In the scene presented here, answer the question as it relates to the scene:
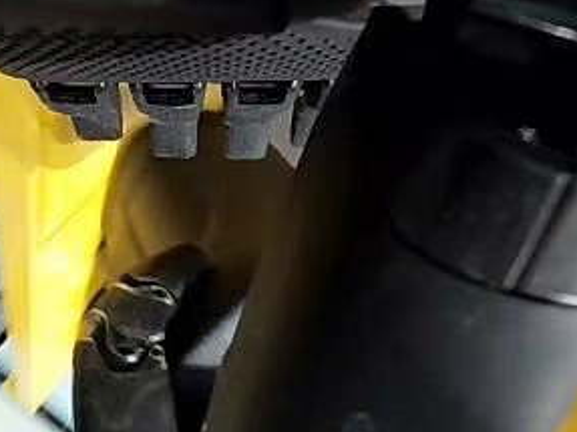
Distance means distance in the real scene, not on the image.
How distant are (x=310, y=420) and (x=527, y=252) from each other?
0.105 ft

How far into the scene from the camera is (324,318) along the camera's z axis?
0.225 ft

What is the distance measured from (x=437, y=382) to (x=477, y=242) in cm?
1.7

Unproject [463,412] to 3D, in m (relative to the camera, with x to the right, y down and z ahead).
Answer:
(0.019, 0.021, 0.069)

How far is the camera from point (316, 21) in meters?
0.07

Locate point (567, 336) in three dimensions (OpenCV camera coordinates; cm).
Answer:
(2.8, 1.2, 6.5)

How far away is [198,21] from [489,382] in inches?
1.92

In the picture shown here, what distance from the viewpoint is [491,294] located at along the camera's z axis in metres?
0.06

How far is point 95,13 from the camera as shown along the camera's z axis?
60 mm

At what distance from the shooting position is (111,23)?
62 millimetres

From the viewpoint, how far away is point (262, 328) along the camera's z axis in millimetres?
77

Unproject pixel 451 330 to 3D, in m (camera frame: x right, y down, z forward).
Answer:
(0.017, 0.012, 0.065)

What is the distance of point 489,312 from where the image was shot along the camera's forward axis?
0.209 feet

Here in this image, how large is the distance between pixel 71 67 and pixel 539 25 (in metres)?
0.06

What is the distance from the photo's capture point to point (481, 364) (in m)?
0.07

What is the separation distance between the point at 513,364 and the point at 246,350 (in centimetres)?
3.2

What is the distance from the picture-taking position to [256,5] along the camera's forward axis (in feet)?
0.20

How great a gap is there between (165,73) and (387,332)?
4.9cm
